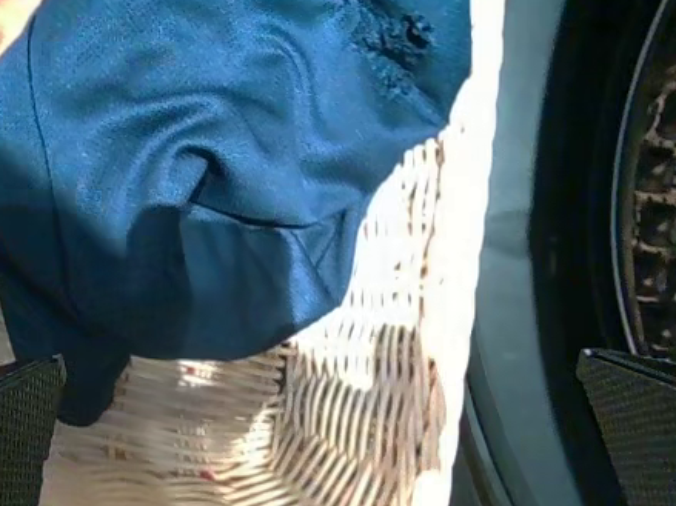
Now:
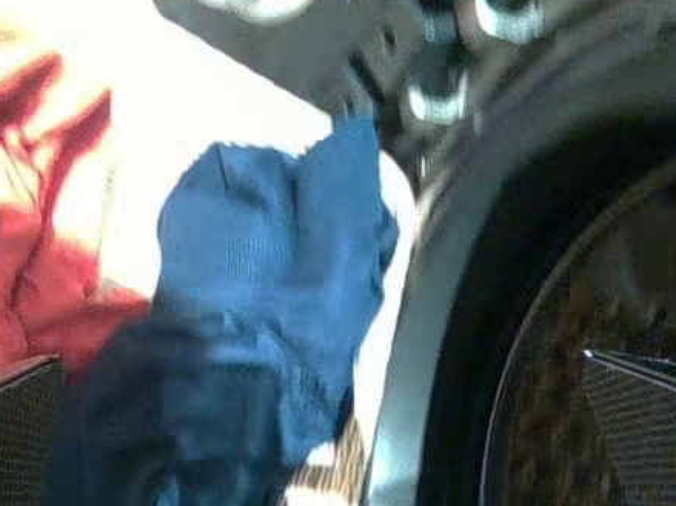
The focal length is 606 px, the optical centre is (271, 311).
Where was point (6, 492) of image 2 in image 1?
on the gripper
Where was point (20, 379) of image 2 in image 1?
on the gripper
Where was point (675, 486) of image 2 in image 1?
on the gripper
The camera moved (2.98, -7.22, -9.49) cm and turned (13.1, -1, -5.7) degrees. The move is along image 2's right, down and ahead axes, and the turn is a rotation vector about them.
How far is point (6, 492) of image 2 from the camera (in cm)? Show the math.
Match in image 1: it moves with the camera, so can't triangulate
Estimated depth ≈ 8.6 cm
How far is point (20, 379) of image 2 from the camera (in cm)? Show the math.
Match in image 1: it moves with the camera, so can't triangulate
Estimated depth ≈ 9.2 cm
